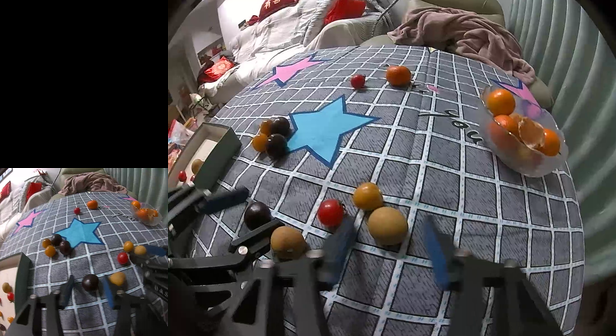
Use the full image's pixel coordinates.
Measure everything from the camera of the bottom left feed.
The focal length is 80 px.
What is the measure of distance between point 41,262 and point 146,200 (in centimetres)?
98.7

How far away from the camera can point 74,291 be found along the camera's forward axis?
117mm

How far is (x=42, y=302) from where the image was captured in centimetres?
6.3

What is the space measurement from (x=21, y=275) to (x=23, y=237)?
17.7 cm

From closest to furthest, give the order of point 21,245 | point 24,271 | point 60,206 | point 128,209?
point 24,271 → point 21,245 → point 128,209 → point 60,206

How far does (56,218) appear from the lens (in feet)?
0.830

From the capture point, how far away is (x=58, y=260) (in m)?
0.154

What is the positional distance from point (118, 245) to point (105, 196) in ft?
1.143

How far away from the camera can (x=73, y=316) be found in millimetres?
92

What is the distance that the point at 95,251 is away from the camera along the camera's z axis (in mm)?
153

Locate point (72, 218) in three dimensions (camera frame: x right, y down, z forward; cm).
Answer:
(-3.7, -10.7, 23.6)

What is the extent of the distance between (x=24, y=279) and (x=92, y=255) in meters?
0.151

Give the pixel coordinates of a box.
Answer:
(1, 292)

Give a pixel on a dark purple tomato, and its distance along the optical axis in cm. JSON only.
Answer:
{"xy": [90, 282], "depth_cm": 10.3}

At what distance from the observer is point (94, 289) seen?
0.104 meters

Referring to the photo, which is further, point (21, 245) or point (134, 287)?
point (21, 245)

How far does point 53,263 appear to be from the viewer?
15.0 centimetres

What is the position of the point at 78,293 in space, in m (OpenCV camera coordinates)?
(-0.010, 0.065, 0.114)

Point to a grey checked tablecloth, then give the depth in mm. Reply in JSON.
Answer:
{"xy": [82, 263], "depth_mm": 142}
